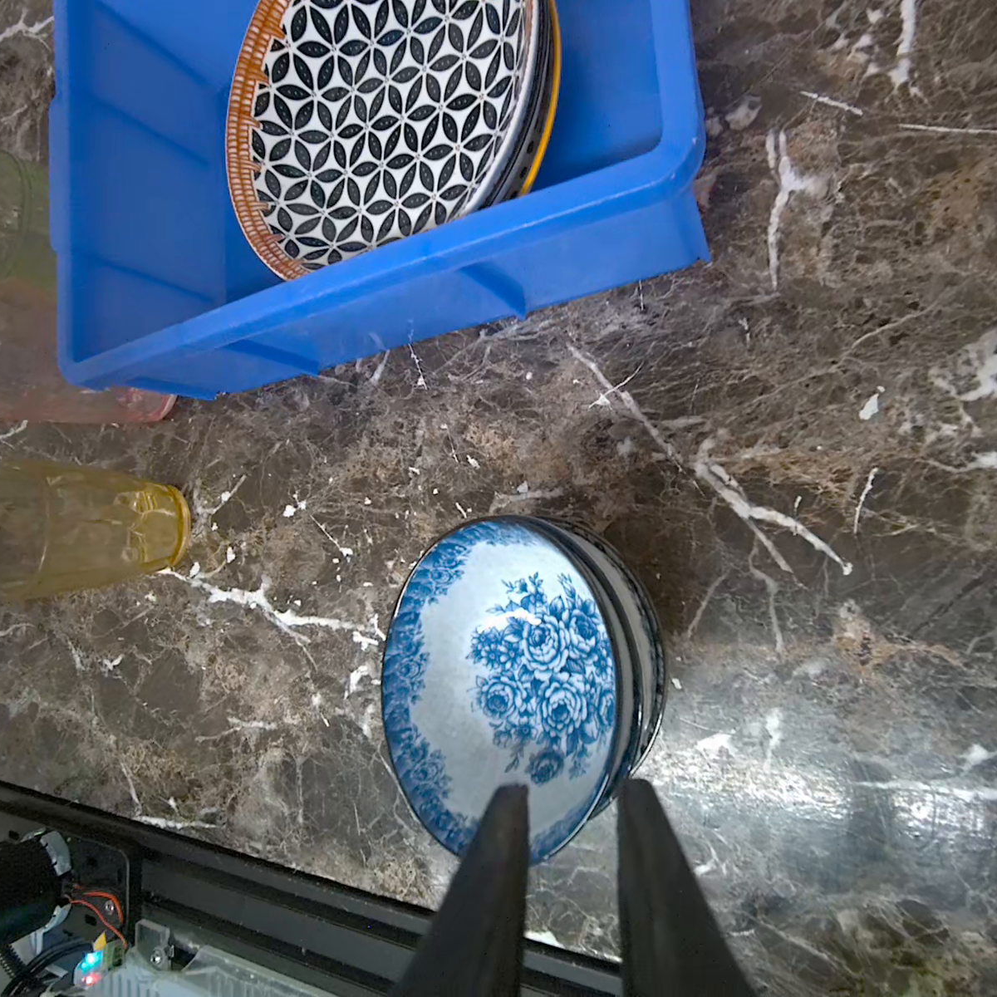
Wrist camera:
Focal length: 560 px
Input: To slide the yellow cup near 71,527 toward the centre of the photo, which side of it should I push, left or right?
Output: left
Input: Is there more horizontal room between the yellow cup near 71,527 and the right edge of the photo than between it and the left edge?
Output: yes
